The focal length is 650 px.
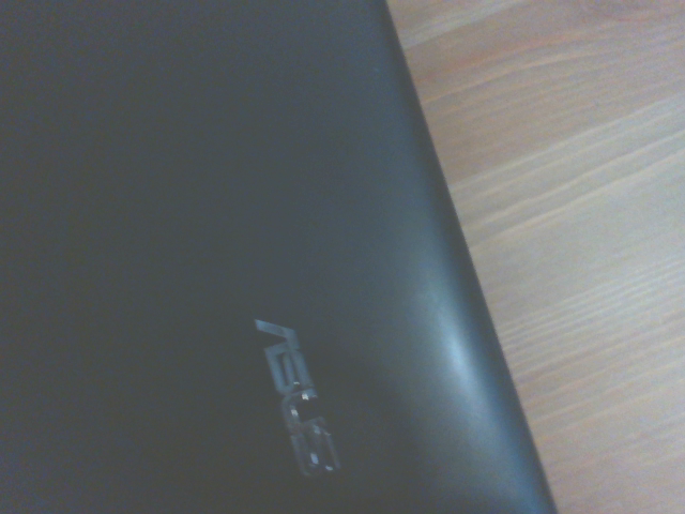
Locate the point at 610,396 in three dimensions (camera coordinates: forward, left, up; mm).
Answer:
(212, -88, -43)

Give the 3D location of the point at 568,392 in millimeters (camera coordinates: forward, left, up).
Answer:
(212, -74, -42)

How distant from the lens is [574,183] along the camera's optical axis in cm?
21.7

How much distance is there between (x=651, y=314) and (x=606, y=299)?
0.050 feet

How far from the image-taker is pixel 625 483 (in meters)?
0.210

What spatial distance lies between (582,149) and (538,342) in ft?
0.216

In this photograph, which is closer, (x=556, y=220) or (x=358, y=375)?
(x=358, y=375)

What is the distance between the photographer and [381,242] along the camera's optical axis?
16.5 cm

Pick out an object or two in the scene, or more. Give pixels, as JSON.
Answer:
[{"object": "pale silver logo", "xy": [300, 397]}, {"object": "laptop", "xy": [193, 214]}]

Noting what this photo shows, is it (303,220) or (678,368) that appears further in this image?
(678,368)

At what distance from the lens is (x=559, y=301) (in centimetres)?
21.4

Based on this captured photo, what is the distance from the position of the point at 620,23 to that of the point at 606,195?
0.194 ft

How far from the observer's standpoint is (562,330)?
0.699ft

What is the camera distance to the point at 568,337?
0.699 feet

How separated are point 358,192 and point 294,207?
17 mm

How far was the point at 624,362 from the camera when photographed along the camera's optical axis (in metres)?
0.212

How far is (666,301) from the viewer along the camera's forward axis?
214 millimetres
